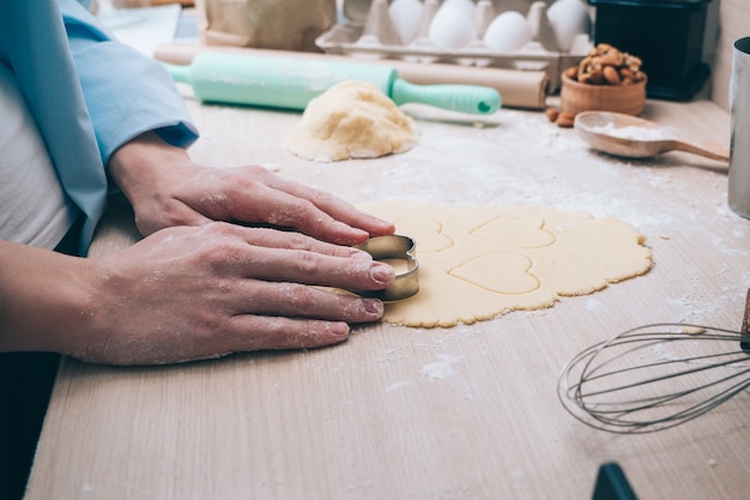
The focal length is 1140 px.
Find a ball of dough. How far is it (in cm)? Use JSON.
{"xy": [351, 125], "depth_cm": 99.0}
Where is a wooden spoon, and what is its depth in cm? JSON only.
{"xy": [639, 137], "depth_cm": 97.8}
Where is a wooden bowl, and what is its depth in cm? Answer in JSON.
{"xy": [602, 97], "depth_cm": 102.6}
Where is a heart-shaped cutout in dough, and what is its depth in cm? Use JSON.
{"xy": [499, 273], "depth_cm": 80.3}
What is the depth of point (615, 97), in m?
1.026
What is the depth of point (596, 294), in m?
0.786
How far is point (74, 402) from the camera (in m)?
0.707
